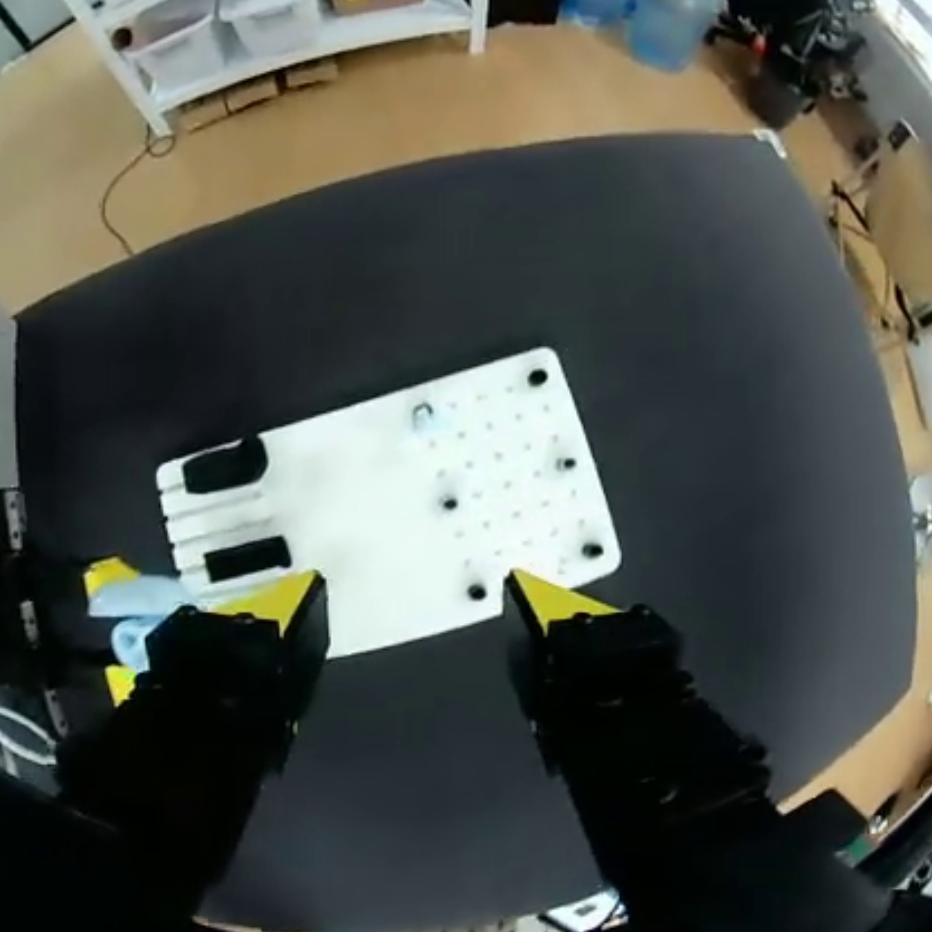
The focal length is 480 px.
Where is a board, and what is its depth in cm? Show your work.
Pixel: (416, 524)
Endpoints: (352, 404), (424, 637)
Apparent size = sqrt((424 - 352)^2 + (637 - 404)^2) = 244 px
Real size ≈ 16.1 cm
Distance = focal length * real size / apparent size = 480 * 16.1 / 244 = 31.7 cm
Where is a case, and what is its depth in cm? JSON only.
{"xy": [148, 602], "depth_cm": 14.2}
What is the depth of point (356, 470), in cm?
30.2
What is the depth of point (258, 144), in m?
1.26
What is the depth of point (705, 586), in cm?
28.7
